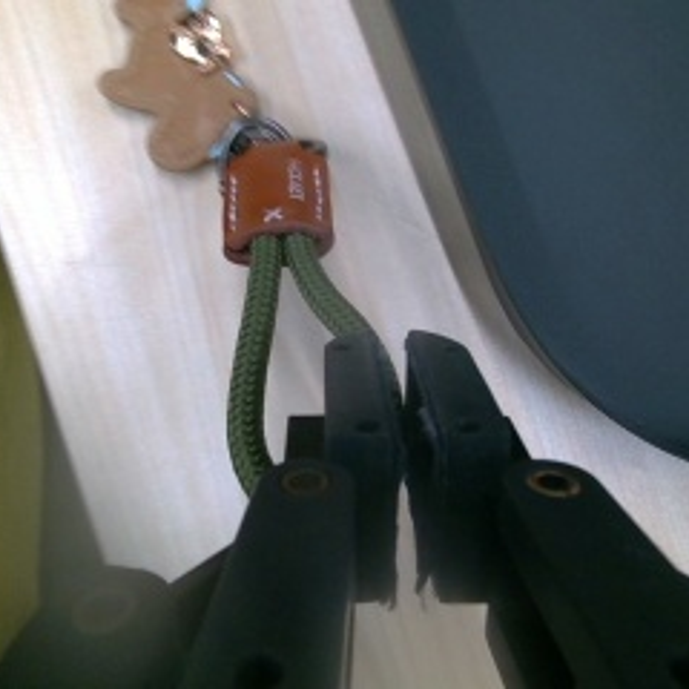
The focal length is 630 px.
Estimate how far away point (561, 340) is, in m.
0.174
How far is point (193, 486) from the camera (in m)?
0.195
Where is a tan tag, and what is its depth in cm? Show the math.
Pixel: (274, 185)
Edges: (224, 205), (330, 196)
Span in pixels = sqrt((330 - 224)^2 + (205 - 196)^2) = 106 px
Physical span: about 2.6 cm
Distance from the camera = focal length * physical span / span in pixels = 630 * 2.6 / 106 = 15.5 cm
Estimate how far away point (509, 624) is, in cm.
7.3
